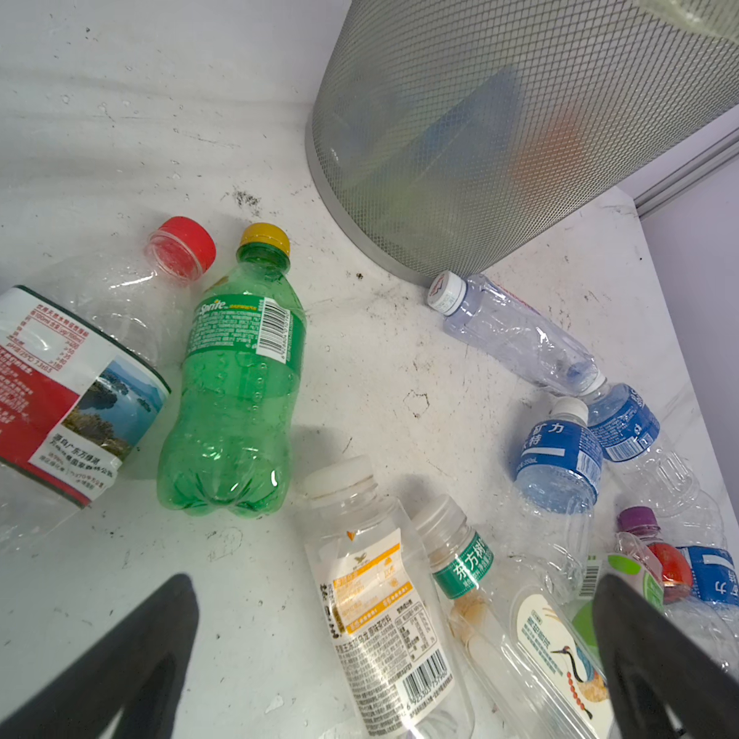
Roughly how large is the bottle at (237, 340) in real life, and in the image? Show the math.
Actual span ~ 15.5 cm
Edge pixels: (220, 506), (250, 226)
Apparent span = sqrt((250 - 220)**2 + (506 - 226)**2) = 282 px
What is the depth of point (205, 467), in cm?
18.6
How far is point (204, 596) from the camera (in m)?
0.214
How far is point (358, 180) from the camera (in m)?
0.312
